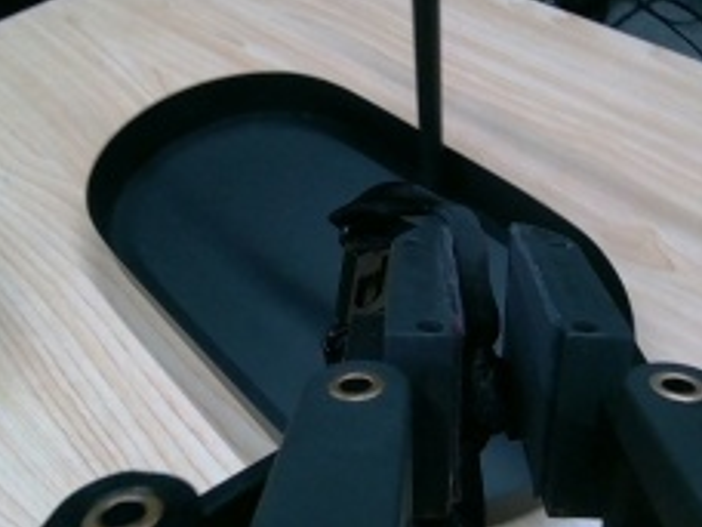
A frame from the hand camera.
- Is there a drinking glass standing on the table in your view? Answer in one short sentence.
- No, there is no drinking glass on the table.
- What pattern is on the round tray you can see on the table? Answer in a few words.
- It's a plain, elongated tray, not round.
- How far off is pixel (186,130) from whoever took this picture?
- 409 millimetres
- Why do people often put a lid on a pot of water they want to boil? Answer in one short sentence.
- A lid traps heat, so the water boils sooner.
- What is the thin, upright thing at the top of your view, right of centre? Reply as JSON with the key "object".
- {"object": "dark post"}
